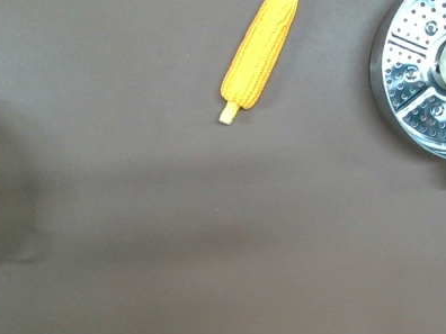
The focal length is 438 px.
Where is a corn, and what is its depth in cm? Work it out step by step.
Position in the image: (262, 44)
Opposite edges: (243, 37), (279, 55)
Span in the image = sqrt((279 - 243)**2 + (55 - 37)**2) = 40 px
True span ~ 5.0 cm
Distance = focal length * true span / span in the image = 438 * 5.0 / 40 = 54.8 cm
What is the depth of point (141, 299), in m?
0.66
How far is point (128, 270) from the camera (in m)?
0.65
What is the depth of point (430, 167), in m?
0.61
